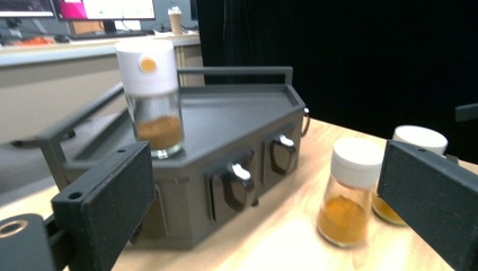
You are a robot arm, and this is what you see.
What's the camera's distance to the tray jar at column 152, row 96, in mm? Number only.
263
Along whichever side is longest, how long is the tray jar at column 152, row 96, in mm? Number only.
129
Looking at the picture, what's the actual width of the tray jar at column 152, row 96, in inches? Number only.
2.2
